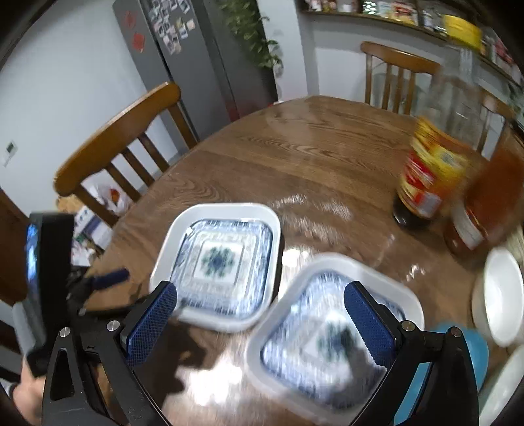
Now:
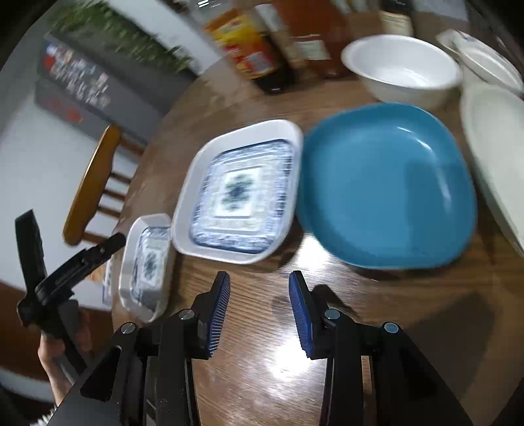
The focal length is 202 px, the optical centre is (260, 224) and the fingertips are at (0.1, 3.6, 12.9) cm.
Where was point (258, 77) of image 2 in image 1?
[411, 211]
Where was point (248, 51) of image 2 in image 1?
[433, 190]
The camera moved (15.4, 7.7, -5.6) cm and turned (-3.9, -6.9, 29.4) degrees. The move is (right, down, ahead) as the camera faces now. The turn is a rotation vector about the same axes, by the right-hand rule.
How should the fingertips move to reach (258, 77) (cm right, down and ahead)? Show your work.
Match in image 1: (411, 211)
Lens distortion: too large to triangulate
Estimated depth ≈ 20.7 cm
Right of the camera ≈ -0.2 cm
Down from the camera ≈ -18.6 cm
Offset = (right, down, depth) - fingertips = (-0.2, -18.6, 20.7) - (0.1, 3.6, 12.9) = (-0.3, -22.2, 7.8) cm
Is that point where the fingertips would close? no
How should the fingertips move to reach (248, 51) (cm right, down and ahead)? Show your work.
Match in image 1: (433, 190)
Lens distortion: too large to triangulate
Estimated depth ≈ 16.9 cm
Right of the camera ≈ -1.3 cm
Down from the camera ≈ -19.7 cm
Offset = (right, down, depth) - fingertips = (-1.3, -19.7, 16.9) - (0.1, 3.6, 12.9) = (-1.4, -23.3, 4.0) cm
Is that point where the fingertips would close? no
